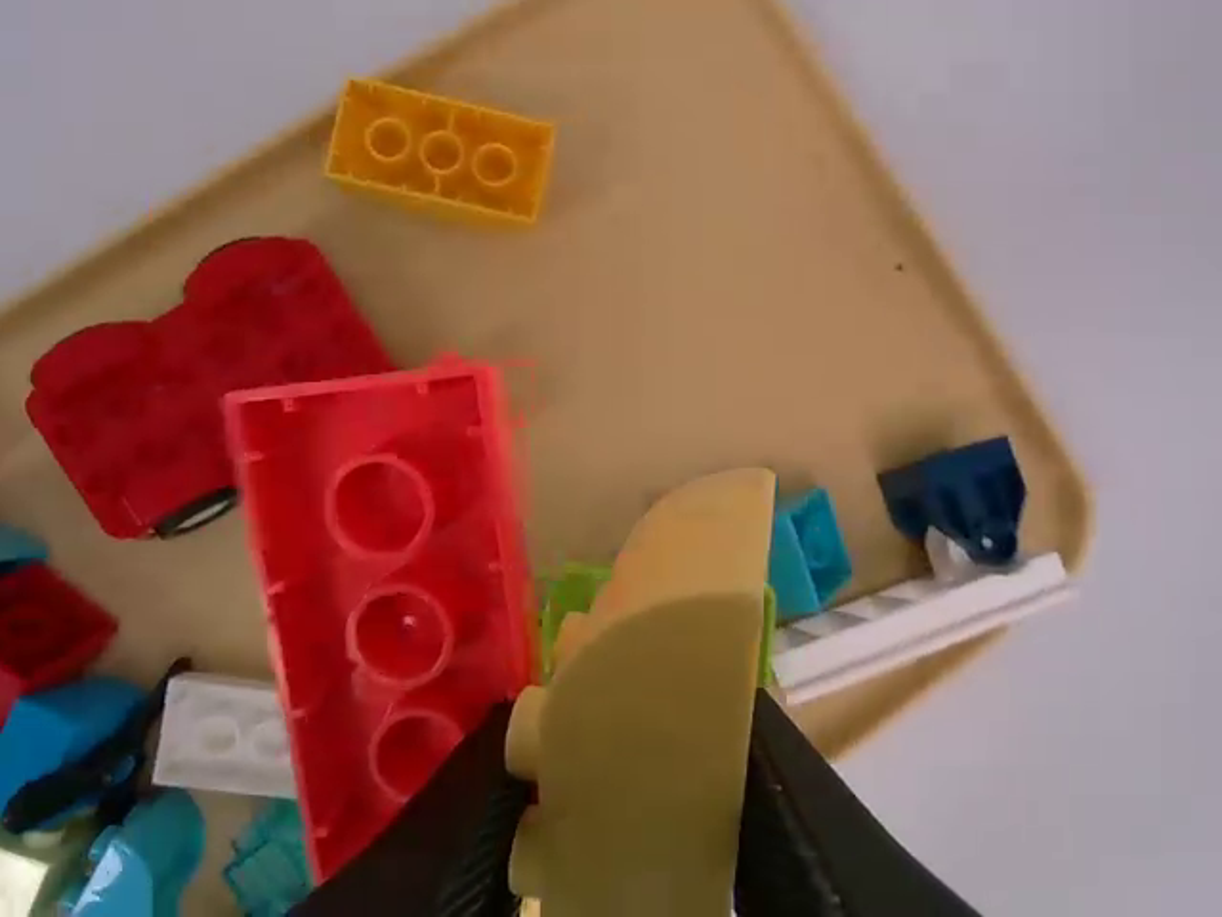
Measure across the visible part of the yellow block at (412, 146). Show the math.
Real size: about 6.7 cm
Opposite edges: (333, 127), (546, 180)
Size in pixels = sqrt((546 - 333)^2 + (180 - 127)^2) = 219 px
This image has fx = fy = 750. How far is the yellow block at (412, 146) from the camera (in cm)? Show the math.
Depth = focal length * real size / size in pixels = 750 * 6.7 / 219 = 22.9 cm
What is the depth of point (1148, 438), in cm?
28.0
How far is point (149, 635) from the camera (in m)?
0.241
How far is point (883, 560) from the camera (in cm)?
26.6
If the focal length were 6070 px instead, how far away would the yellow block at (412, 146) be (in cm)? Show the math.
Depth = focal length * real size / size in pixels = 6070 * 6.7 / 219 = 185.7 cm
